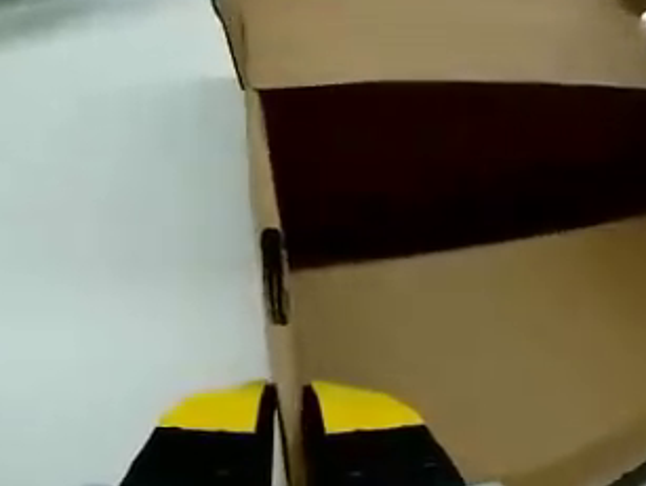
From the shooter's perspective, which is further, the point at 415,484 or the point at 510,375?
the point at 510,375

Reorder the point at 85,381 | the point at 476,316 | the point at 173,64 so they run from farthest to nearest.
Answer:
the point at 173,64 → the point at 476,316 → the point at 85,381

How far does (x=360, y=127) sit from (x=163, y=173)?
0.128 metres

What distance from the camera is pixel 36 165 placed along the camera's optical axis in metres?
0.234

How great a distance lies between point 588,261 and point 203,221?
0.212 m

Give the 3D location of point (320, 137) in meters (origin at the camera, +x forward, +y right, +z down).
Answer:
(0.168, -0.001, -0.040)

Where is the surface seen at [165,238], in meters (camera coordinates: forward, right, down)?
(0.217, -0.080, -0.001)

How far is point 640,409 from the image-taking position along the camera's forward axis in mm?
173

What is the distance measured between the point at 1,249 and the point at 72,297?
0.060 meters

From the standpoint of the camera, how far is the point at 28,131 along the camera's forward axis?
0.818 feet

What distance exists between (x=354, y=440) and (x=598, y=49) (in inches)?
9.13

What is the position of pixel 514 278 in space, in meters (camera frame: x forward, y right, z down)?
(0.208, 0.096, 0.020)

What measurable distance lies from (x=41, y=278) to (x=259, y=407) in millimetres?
164

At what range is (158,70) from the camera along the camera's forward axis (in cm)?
29.0

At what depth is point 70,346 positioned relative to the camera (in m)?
0.180

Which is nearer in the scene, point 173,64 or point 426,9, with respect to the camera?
point 426,9

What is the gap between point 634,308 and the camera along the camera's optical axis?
0.204 meters

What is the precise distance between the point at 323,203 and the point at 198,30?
0.735 feet

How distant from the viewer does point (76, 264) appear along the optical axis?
0.203 meters

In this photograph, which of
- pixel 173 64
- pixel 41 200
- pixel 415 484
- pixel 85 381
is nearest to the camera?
pixel 415 484

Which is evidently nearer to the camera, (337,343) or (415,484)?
(415,484)

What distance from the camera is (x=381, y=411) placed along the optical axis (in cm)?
9.6

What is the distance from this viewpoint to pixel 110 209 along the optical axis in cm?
22.3
